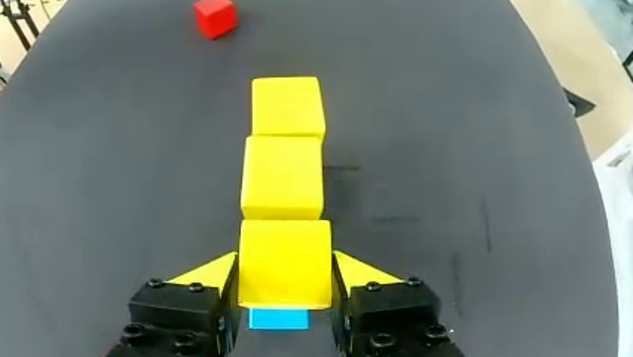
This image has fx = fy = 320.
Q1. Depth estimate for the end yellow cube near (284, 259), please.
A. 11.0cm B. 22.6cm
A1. A

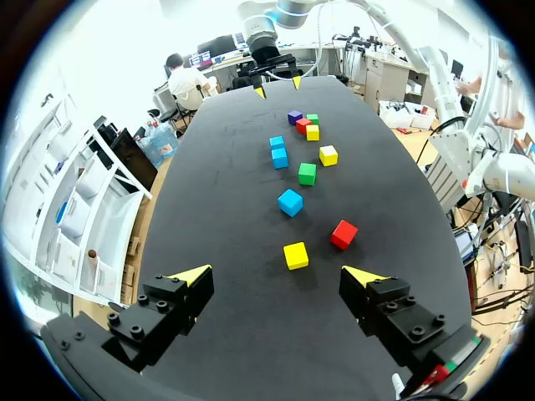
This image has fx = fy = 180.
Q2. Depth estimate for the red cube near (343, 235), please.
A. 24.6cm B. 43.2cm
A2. A

